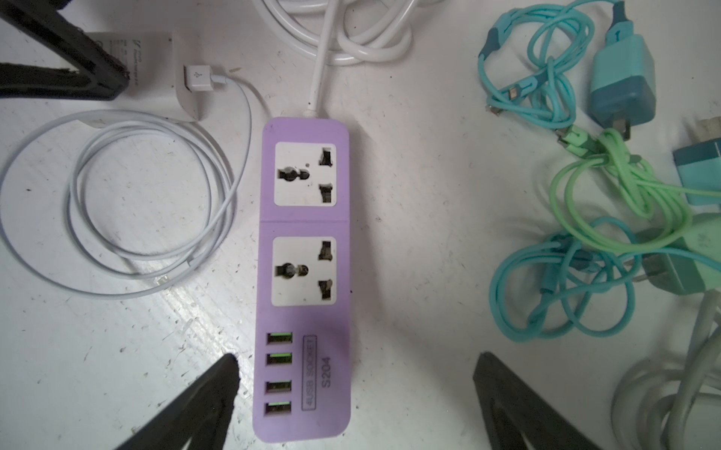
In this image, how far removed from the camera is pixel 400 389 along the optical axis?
0.534 feet

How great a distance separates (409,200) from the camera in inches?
6.97

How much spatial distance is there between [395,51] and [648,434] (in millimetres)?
301

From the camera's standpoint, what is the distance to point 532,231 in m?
0.185

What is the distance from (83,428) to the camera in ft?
0.463

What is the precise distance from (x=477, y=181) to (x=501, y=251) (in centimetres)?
5.0

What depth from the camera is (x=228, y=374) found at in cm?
8.6

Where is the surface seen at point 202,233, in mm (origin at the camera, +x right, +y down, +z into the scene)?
(-98, 7, 158)

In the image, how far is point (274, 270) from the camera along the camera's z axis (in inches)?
5.24

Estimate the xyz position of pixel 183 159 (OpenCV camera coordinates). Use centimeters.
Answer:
(-11.4, -3.7, 16.3)

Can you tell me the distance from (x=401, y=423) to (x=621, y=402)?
159 mm

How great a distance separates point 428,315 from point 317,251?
0.088 metres

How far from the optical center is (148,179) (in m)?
0.159

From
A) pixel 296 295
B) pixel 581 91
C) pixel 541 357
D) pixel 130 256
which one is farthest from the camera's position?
pixel 581 91

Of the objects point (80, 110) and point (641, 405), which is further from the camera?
point (641, 405)

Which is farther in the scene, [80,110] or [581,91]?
[581,91]

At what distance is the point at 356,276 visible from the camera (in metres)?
0.167
